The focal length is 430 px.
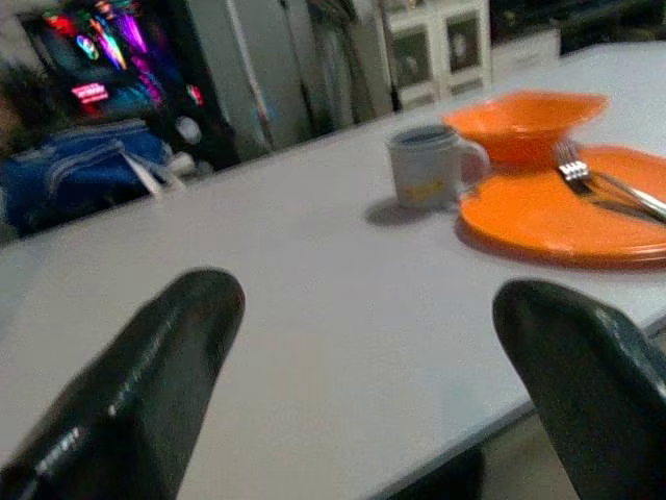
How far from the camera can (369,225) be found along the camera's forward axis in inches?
18.44

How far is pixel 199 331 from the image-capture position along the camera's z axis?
0.263 feet

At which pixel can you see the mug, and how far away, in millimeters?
[430, 167], 447 millimeters

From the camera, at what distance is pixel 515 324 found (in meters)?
0.094

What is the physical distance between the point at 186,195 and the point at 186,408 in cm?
72.0

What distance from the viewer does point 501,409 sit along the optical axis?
0.241 m

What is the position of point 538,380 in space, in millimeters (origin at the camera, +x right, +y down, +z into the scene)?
(43, 28, 89)

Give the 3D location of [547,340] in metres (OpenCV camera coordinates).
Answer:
(0.041, 0.018, 0.083)

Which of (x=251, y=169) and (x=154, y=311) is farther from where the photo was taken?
(x=251, y=169)

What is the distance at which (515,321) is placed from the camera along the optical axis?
0.093 meters

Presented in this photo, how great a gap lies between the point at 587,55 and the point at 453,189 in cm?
75.0

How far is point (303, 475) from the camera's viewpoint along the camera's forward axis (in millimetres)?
231

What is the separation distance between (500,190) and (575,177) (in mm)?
78

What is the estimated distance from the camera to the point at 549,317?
8.0cm

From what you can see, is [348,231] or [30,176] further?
[30,176]

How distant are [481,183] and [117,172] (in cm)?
65.7

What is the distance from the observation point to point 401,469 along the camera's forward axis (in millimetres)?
225

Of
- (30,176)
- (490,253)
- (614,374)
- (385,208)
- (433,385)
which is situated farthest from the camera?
(30,176)
